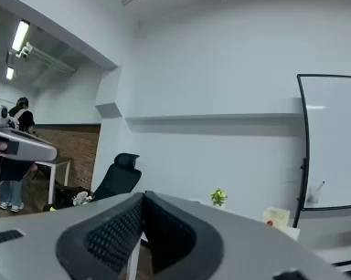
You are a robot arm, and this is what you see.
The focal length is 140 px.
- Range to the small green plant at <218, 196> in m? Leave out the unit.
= 0.9
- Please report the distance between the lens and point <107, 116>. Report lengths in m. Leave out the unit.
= 1.7
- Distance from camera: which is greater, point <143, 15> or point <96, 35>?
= point <143, 15>
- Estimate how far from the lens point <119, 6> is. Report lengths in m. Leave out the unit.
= 1.4
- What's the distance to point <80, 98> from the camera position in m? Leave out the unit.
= 2.2
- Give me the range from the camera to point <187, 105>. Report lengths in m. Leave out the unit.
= 1.3
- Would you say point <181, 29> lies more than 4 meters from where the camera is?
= No
